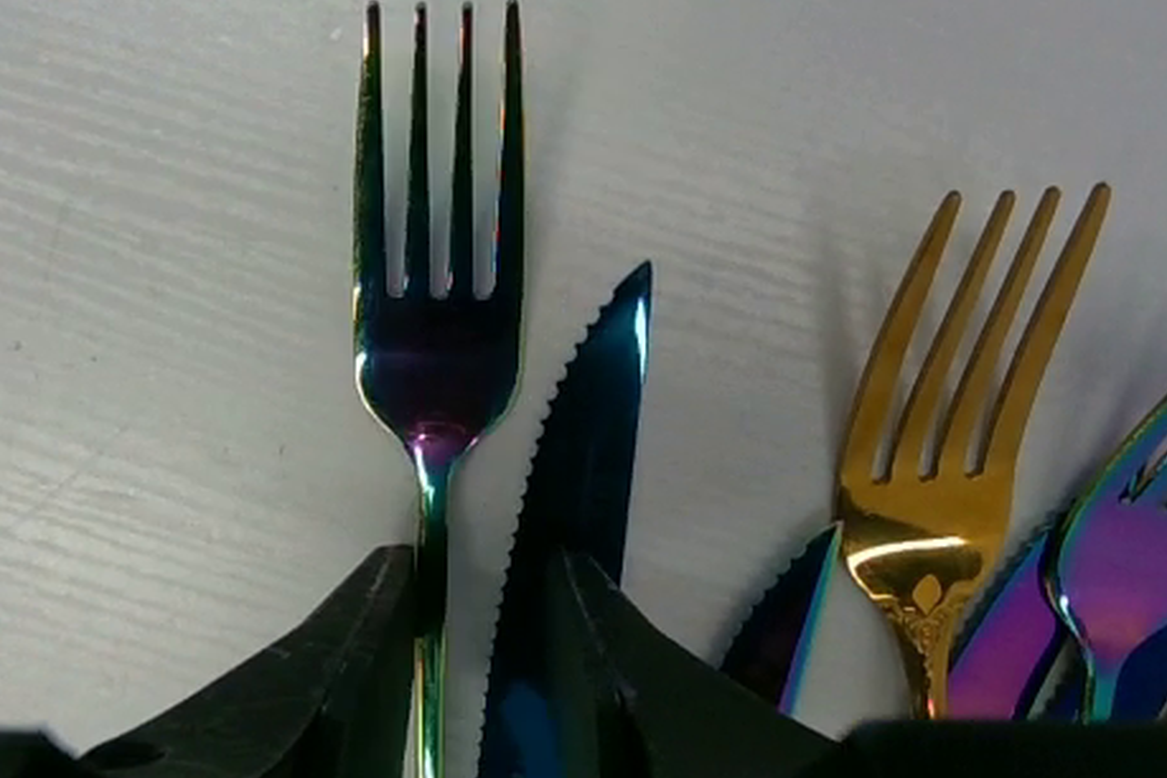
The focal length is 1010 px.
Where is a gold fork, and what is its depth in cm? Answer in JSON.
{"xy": [924, 517], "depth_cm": 14.8}
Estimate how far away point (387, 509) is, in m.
0.149
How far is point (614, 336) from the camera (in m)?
0.141
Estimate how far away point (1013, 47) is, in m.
0.131
